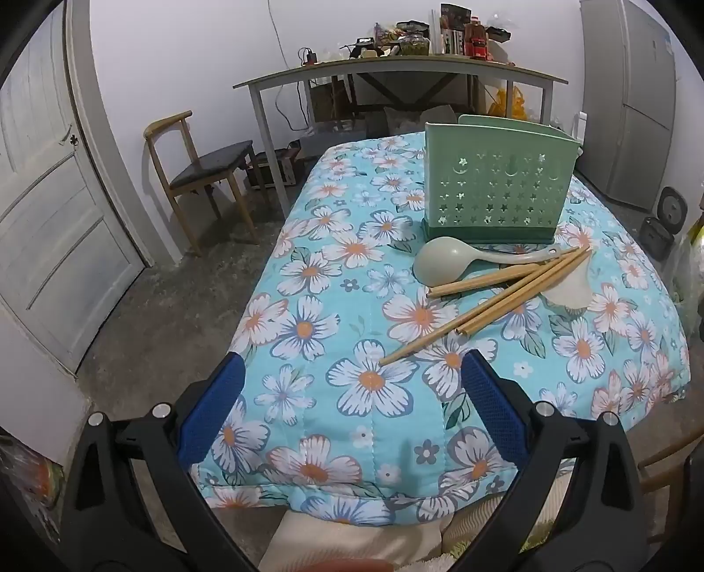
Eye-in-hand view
Depth reading at pixel (381,484) in cm? Leave out the unit.
Answer: 14.5
Depth reading at the desk at (308,352) in cm? Leave out the unit.
Answer: 21.8
Depth reading at pixel (239,186) in cm? Leave out the unit.
Answer: 160.4
